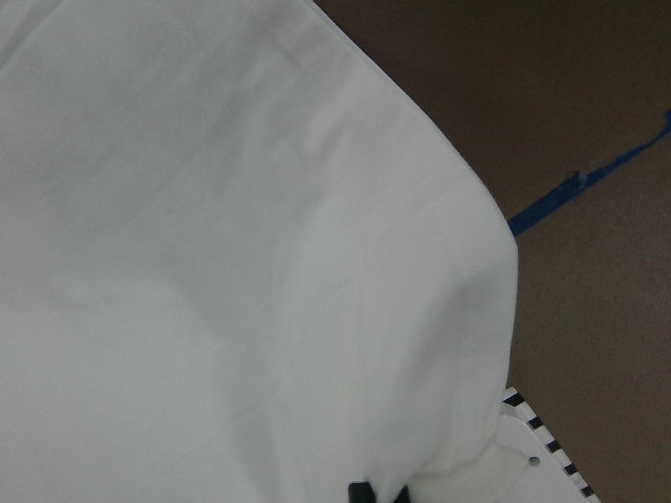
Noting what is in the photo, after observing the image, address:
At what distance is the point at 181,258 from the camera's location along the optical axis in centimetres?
26.3

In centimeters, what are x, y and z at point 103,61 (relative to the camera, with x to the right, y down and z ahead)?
(-12.1, -9.8, 25.1)

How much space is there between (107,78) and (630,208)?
0.908 ft

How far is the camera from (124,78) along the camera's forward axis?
252mm

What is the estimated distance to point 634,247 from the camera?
249mm

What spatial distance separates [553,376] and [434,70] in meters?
0.175

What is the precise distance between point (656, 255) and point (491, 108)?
114 millimetres

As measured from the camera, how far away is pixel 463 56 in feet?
0.800

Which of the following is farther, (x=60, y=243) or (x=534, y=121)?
(x=60, y=243)

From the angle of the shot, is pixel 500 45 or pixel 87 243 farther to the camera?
pixel 87 243

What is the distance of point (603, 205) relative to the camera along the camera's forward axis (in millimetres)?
246

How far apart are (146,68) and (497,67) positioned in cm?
18.1

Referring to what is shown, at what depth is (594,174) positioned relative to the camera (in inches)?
9.83

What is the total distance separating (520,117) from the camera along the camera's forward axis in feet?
0.813

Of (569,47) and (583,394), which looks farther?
(583,394)

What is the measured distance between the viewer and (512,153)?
252 mm

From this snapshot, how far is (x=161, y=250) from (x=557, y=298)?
21.4 centimetres

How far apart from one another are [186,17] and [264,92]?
5.7cm

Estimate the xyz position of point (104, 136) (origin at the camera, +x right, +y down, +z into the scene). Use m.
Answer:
(-0.124, -0.060, 0.259)

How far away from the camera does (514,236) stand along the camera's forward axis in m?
0.253

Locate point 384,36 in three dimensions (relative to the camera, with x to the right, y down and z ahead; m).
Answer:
(0.024, -0.108, 0.244)
